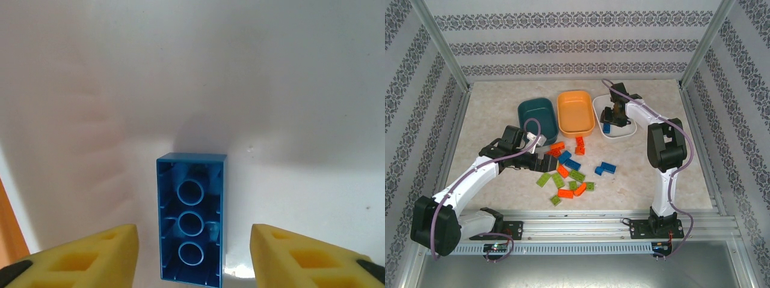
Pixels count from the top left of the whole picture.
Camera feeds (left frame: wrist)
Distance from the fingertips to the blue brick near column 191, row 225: 25 millimetres.
